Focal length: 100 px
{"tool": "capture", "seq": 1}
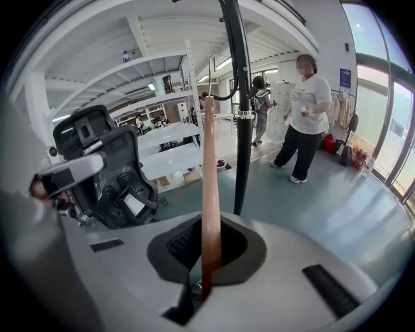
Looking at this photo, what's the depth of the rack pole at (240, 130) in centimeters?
29.5
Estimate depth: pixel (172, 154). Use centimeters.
149.5
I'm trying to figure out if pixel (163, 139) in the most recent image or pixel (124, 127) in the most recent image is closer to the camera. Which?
pixel (124, 127) in the most recent image
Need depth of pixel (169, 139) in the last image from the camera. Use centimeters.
105.6
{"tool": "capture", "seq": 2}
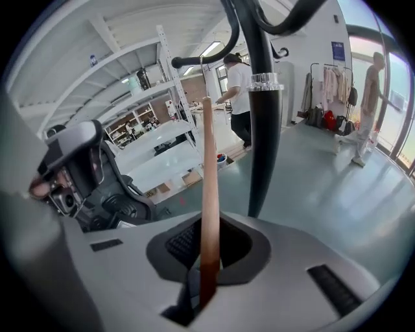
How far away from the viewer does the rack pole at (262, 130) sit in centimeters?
14.4
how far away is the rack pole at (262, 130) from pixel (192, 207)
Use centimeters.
111.6
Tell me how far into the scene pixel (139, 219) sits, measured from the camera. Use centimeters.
51.3
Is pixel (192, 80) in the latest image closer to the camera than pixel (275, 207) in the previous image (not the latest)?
No
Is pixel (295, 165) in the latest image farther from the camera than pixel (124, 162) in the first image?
Yes
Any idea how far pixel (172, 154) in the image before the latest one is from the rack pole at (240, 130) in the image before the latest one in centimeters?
137.1
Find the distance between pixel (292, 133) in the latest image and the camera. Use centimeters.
170.6
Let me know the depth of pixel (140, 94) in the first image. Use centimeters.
400.1
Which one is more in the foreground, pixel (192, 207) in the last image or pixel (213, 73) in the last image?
pixel (192, 207) in the last image
